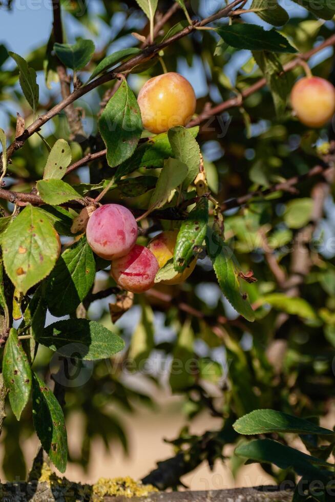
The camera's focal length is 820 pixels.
Question: Depth reading at the serrated leaf at (x=49, y=424), in cm? Round it. Format: JSON
Answer: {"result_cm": 42}

Question: Please compute the straight-line distance between the pink plum at (x=111, y=231) and the fruit on branch at (x=166, y=102). In cm, please. Round it. Format: JSON
Answer: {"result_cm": 11}

Question: In three-dimensional space, how far apart are the cluster of plum at (x=126, y=250) and the serrated leaf at (x=49, y=424), in cm? Round it. Format: JSON
Answer: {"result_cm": 10}

Question: Is the pink plum at (x=111, y=231) nearer the camera than the fruit on branch at (x=166, y=102), or is it the reverse? Format: JSON
Answer: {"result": "pink plum"}

Question: Is the cluster of plum at (x=126, y=250) nearer than 19 cm to the camera or not? Format: JSON
Answer: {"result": false}

